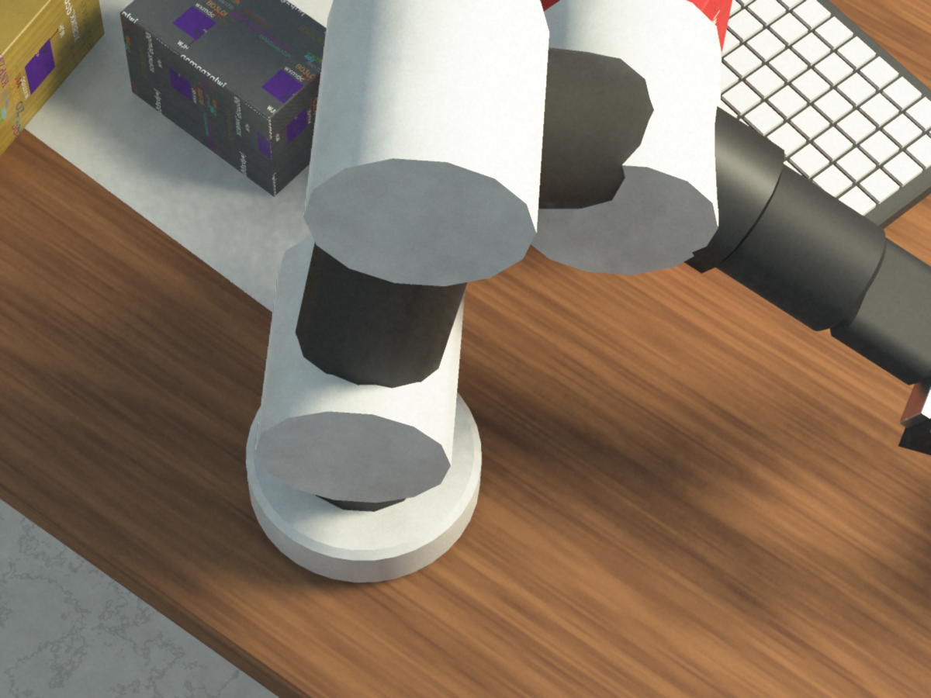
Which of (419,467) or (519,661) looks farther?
(519,661)

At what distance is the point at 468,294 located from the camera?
1.34m

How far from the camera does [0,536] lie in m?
2.27

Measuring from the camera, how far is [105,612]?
87.89 inches

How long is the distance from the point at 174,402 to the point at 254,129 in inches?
6.23

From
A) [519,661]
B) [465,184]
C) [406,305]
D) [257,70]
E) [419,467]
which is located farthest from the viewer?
[257,70]

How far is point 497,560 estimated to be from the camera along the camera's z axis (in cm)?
126.2

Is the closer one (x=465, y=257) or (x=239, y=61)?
(x=465, y=257)

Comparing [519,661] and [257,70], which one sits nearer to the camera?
[519,661]

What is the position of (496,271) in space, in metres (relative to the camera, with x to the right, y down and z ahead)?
(0.013, -0.032, 0.996)

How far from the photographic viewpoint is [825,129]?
4.561ft

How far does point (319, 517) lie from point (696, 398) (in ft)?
0.74

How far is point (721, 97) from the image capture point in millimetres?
1398

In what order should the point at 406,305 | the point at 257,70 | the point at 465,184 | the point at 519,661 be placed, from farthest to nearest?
the point at 257,70, the point at 519,661, the point at 406,305, the point at 465,184

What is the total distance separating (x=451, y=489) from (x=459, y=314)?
10.7 cm

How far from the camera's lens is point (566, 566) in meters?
1.26

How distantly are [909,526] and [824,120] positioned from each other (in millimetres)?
255

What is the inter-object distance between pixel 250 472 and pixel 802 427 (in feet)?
0.99

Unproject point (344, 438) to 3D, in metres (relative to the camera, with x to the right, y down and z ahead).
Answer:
(-0.058, 0.042, 1.134)

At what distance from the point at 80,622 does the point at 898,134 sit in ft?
3.62

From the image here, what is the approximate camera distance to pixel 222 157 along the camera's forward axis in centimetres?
138.3

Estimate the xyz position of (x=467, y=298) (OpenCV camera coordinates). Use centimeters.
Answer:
(0.1, -2.9, 134.3)

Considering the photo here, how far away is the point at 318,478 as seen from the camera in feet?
3.85
